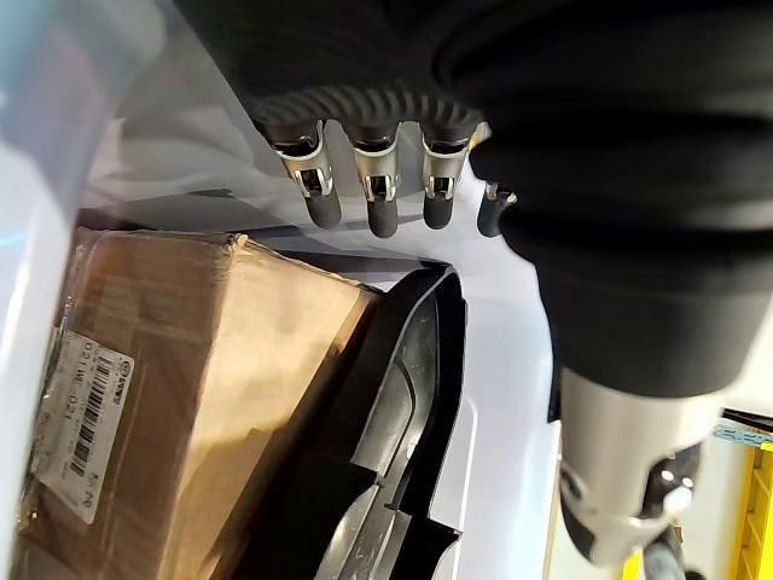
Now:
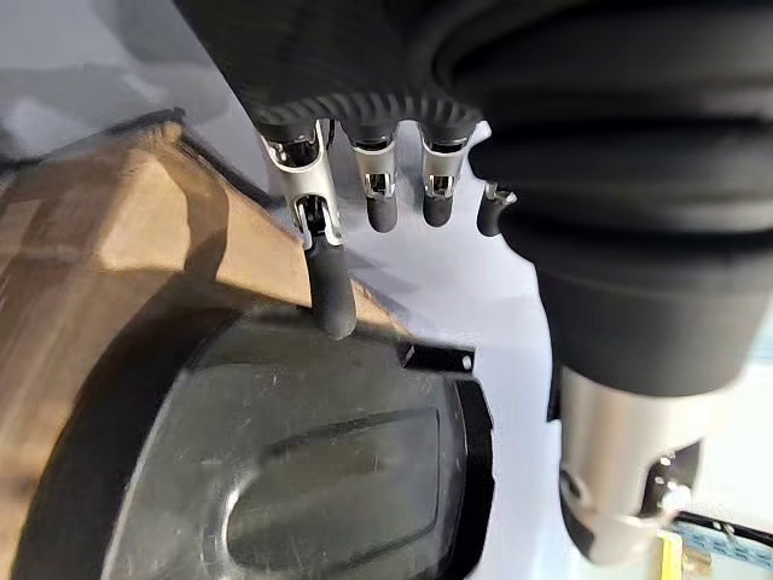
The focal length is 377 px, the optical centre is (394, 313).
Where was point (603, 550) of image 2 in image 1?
on the gripper
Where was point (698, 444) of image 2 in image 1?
on the gripper
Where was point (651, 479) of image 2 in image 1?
on the gripper
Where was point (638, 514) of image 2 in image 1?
on the gripper
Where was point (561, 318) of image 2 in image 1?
on the gripper
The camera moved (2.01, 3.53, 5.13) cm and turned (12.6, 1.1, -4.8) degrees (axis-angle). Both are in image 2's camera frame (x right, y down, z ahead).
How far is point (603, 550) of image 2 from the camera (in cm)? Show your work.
Same point in image 1: it moves with the camera, so can't triangulate
Depth by eye ≈ 7.8 cm
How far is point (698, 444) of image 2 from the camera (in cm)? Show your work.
Same point in image 1: it moves with the camera, so can't triangulate
Depth by eye ≈ 6.4 cm
